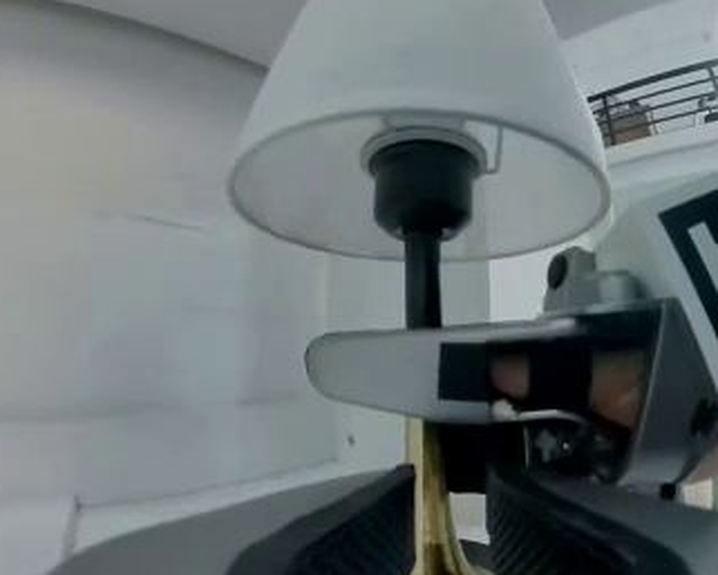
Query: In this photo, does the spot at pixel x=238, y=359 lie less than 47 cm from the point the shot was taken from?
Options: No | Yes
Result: Yes
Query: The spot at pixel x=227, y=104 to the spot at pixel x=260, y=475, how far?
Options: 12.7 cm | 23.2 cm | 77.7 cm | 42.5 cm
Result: 42.5 cm
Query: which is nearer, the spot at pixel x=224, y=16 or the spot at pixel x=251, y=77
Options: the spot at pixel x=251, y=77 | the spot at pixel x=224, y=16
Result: the spot at pixel x=224, y=16
